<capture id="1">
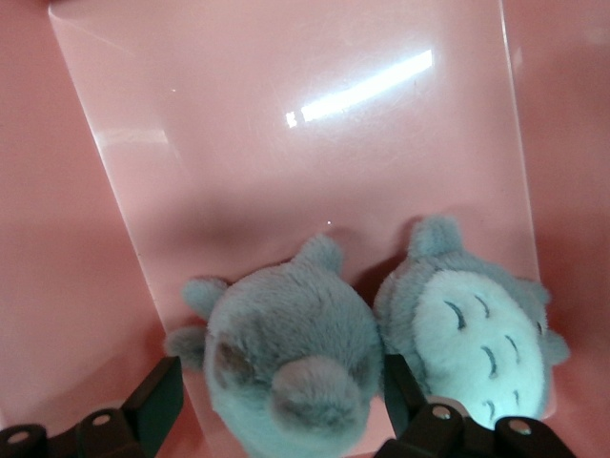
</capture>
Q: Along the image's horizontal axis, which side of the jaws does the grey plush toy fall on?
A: right
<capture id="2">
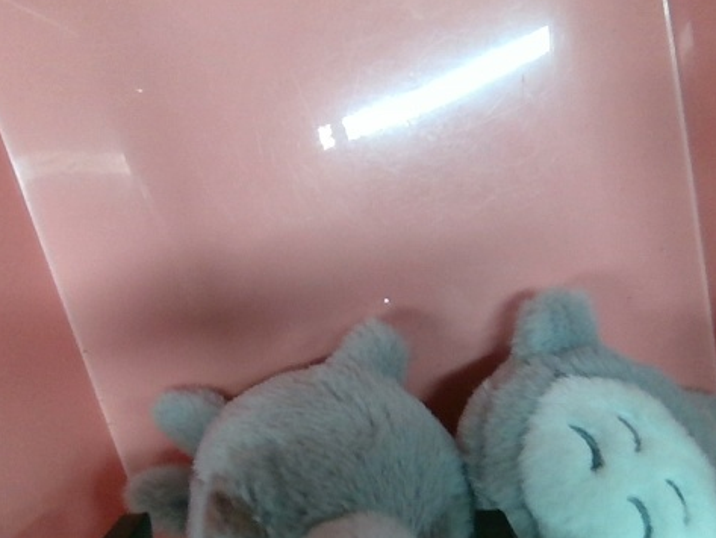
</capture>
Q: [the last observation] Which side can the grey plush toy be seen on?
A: right
